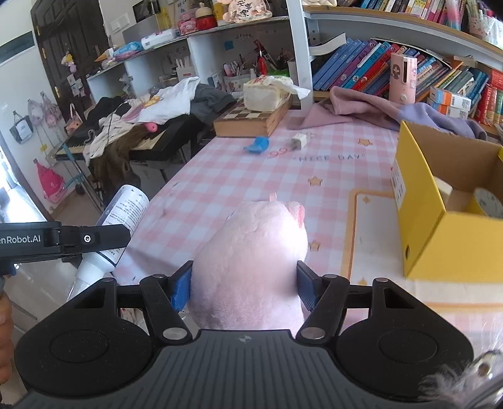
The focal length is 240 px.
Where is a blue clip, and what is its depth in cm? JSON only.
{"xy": [258, 145], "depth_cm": 50.3}
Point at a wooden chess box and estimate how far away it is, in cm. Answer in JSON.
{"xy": [251, 121], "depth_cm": 54.3}
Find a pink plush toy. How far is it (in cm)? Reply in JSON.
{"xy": [251, 251], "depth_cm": 11.7}
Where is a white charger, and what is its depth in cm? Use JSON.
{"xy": [299, 140], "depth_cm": 47.9}
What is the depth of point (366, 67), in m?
0.557
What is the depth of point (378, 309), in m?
0.061
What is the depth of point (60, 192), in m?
1.839
